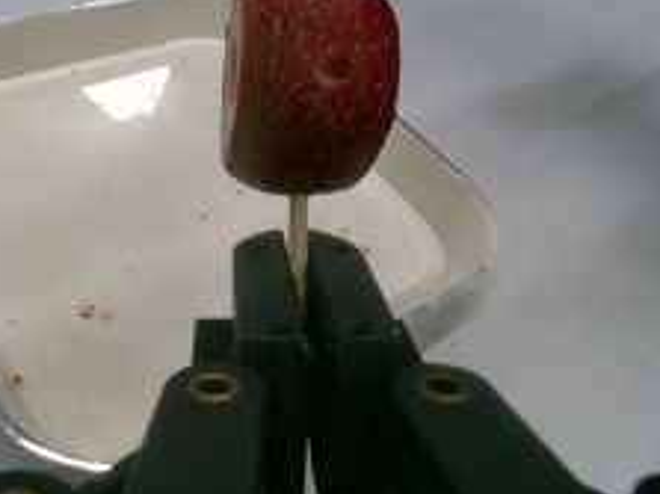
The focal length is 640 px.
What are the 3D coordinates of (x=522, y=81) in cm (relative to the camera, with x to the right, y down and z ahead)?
(8.2, -7.2, 29.7)

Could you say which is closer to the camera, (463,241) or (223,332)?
(223,332)

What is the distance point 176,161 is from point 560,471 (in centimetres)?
16.0

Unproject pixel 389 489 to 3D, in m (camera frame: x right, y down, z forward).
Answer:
(0.006, 0.027, 0.074)

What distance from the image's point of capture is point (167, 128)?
205 mm

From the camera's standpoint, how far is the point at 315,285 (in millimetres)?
89

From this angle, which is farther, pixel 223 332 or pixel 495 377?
pixel 495 377

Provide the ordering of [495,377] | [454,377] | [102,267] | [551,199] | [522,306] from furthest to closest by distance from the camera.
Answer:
[551,199] → [522,306] → [495,377] → [102,267] → [454,377]

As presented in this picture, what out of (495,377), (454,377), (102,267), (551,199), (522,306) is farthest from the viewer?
(551,199)

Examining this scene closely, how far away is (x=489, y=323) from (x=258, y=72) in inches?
5.52

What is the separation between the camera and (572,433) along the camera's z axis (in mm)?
182

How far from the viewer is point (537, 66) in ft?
1.019

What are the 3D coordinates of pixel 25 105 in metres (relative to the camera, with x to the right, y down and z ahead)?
(-0.097, -0.046, 0.193)

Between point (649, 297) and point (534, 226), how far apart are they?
42 mm

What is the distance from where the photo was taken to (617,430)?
0.187 meters

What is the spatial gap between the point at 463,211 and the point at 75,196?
0.117 meters

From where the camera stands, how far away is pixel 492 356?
0.626 feet

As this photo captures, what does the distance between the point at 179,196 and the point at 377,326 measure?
0.124m

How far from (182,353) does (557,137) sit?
0.188m

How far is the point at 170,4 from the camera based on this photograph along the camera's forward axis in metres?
0.230

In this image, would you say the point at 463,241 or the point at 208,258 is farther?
the point at 463,241

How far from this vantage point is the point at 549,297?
214 millimetres

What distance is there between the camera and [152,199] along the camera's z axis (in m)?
0.184
